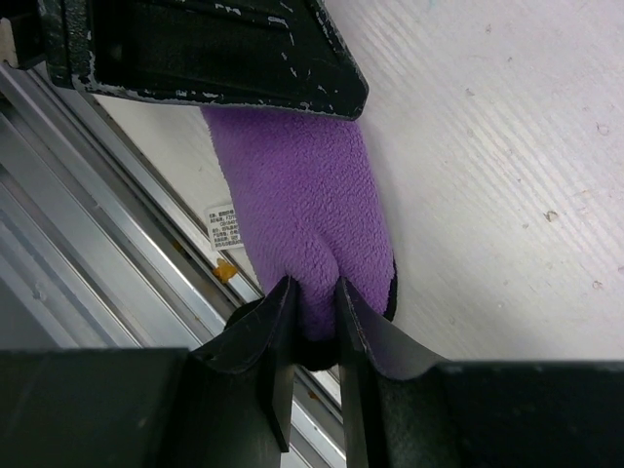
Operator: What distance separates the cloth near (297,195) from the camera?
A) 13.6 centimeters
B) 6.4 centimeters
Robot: A) 13.6 centimeters
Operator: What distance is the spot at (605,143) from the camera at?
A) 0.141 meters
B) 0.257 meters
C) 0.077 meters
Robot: A) 0.141 meters
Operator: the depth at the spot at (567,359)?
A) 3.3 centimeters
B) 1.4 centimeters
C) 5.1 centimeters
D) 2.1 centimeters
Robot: A) 3.3 centimeters
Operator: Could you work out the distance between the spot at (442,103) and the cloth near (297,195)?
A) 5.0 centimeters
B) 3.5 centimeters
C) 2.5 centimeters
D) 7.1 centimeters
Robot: D) 7.1 centimeters
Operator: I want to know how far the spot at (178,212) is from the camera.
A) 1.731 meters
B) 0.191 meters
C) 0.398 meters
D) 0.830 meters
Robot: B) 0.191 meters
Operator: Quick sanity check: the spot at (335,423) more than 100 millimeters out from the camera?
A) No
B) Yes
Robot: B) Yes
